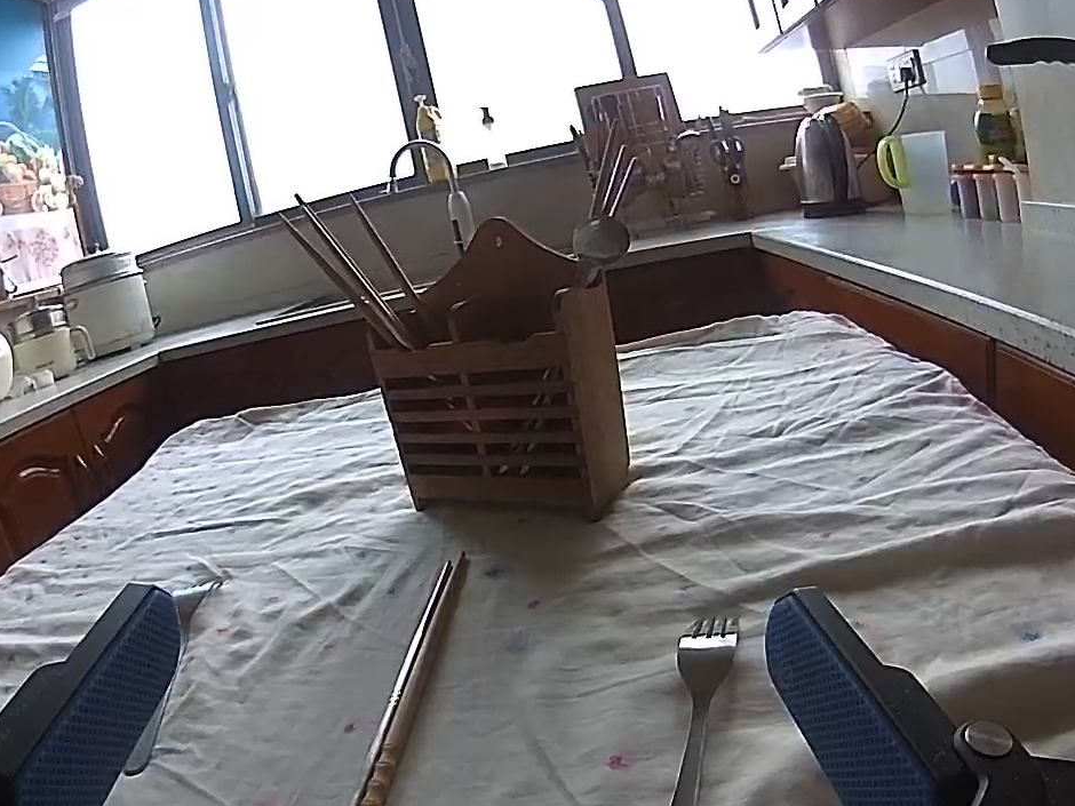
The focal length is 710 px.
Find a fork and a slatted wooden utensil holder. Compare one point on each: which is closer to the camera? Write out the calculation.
Fork: pixel (705, 649), depth ≈ 23.8 cm
Slatted wooden utensil holder: pixel (514, 412), depth ≈ 40.4 cm
Comparison: 23.8 < 40.4
Closer: fork
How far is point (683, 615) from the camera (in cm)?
28.1
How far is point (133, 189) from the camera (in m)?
2.227
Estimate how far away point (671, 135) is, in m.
1.647
